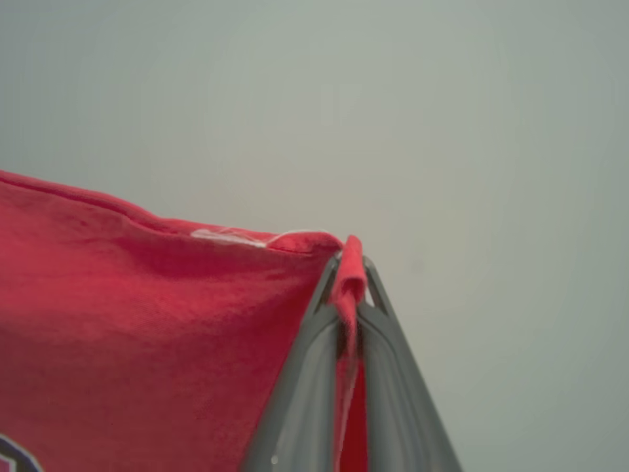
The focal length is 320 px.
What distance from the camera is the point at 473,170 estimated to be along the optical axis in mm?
310

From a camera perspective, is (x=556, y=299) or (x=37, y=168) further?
(x=37, y=168)

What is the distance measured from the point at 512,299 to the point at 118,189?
0.433m

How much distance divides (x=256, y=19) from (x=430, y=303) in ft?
1.239

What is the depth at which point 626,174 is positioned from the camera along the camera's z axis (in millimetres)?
290

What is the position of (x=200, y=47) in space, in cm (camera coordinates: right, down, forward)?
(-12.1, -20.1, 34.5)

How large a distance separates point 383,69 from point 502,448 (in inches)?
17.42

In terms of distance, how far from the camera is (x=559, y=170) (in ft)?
0.988

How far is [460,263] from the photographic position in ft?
1.022

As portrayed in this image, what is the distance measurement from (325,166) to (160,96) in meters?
0.190

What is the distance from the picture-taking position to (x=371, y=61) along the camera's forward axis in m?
0.356

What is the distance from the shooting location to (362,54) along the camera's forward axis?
35.8 cm

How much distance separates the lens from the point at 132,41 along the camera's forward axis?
1.133 feet

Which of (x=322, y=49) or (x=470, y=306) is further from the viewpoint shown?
(x=322, y=49)

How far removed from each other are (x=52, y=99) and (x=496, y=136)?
489 mm

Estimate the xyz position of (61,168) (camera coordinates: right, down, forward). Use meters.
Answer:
(-0.285, -0.077, 0.375)

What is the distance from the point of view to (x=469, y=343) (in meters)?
0.322

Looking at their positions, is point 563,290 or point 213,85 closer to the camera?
point 563,290

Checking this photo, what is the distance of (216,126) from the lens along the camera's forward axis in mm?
340

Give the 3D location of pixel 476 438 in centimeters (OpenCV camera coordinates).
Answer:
(17.8, 22.4, 33.7)
